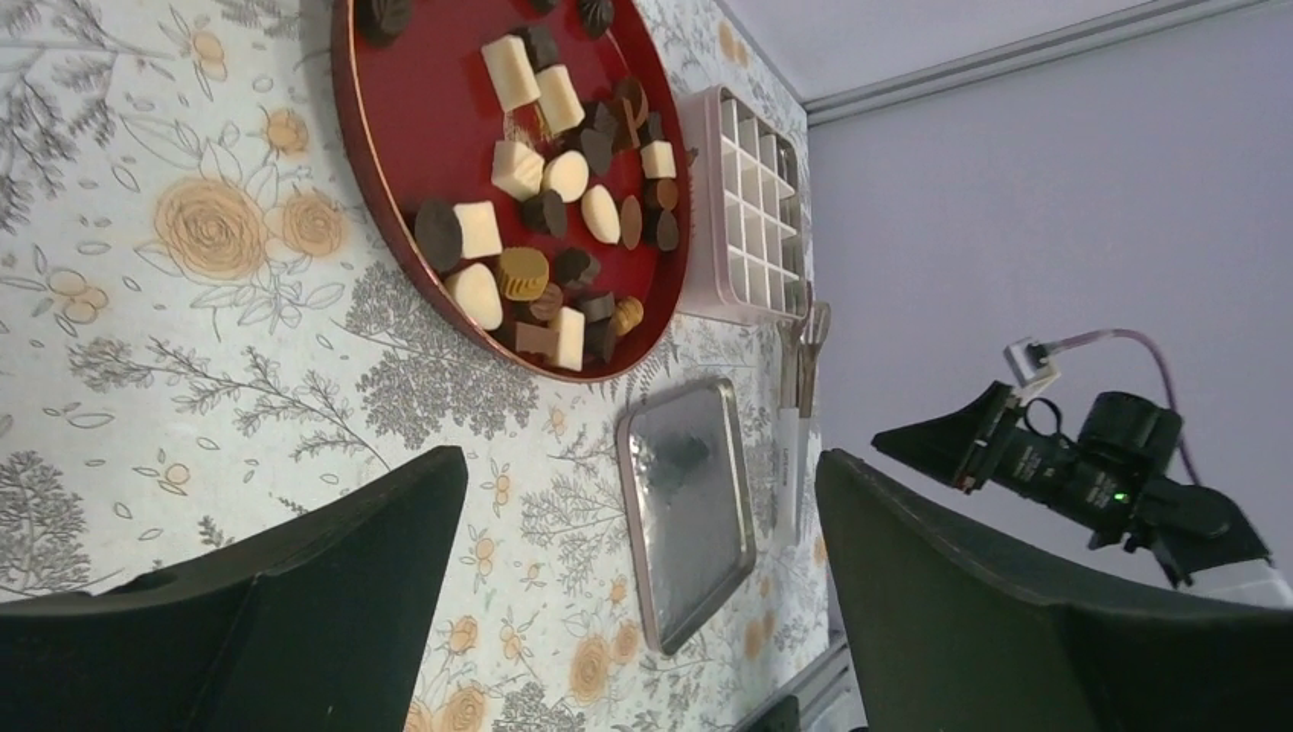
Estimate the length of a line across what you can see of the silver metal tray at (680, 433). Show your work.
True size ≈ 18.9 cm
Edges: (672, 392), (705, 620)
Size in pixels = sqrt((705 - 672)^2 + (620 - 392)^2) = 230 px
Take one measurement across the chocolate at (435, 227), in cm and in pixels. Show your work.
True size ≈ 3.3 cm
Edges: (422, 202), (454, 265)
Size in pixels = sqrt((454 - 422)^2 + (265 - 202)^2) = 71 px
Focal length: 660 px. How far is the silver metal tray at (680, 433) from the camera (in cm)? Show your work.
Depth = focal length * true size / size in pixels = 660 * 18.9 / 230 = 54.2 cm
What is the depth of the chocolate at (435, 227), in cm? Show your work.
Depth = focal length * true size / size in pixels = 660 * 3.3 / 71 = 30.7 cm
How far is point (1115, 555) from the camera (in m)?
0.735
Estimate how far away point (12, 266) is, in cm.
19.9
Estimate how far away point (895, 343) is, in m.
0.877
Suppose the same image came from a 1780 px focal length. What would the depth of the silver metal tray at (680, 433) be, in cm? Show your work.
Depth = focal length * true size / size in pixels = 1780 * 18.9 / 230 = 146.3 cm
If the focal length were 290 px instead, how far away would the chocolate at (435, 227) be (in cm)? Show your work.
Depth = focal length * true size / size in pixels = 290 * 3.3 / 71 = 13.5 cm
